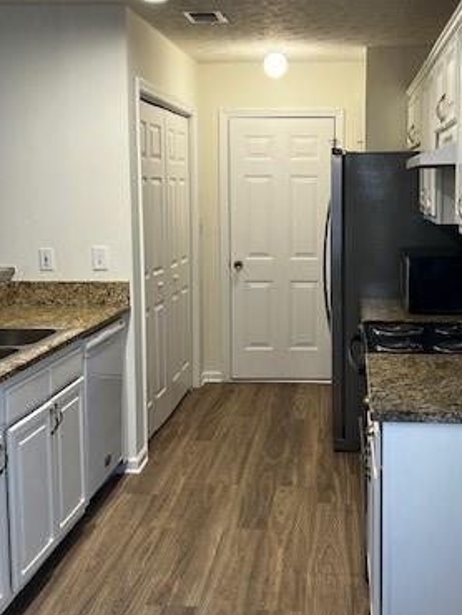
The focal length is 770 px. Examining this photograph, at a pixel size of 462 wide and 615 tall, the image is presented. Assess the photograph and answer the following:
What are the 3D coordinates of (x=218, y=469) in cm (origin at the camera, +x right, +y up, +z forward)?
(-6, -85, 406)

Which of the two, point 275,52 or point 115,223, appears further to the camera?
point 275,52

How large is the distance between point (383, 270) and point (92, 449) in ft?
5.82

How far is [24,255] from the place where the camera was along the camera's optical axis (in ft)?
12.7

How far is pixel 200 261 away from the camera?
5.65 metres

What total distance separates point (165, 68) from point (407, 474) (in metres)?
3.15

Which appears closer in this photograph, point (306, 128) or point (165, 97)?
point (165, 97)

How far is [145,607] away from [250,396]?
273 centimetres

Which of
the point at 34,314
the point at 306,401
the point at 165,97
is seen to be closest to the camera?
the point at 34,314

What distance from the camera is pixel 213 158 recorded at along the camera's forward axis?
5.59 metres

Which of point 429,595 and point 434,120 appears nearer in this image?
point 429,595

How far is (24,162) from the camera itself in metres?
3.81

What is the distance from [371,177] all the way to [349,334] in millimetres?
863

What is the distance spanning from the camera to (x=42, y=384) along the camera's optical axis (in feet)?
9.41

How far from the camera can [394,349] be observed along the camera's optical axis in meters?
2.88

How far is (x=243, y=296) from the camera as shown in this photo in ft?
18.7

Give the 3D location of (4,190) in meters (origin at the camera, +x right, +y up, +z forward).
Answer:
(-1.11, 0.58, 3.84)

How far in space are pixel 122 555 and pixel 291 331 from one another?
9.24ft

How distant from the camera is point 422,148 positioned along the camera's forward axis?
373 centimetres

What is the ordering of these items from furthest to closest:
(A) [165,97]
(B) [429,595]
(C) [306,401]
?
(C) [306,401], (A) [165,97], (B) [429,595]

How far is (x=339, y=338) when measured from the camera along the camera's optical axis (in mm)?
4190

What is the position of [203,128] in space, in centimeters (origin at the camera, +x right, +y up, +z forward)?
(-20, 130, 555)

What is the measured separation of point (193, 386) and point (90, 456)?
7.35ft
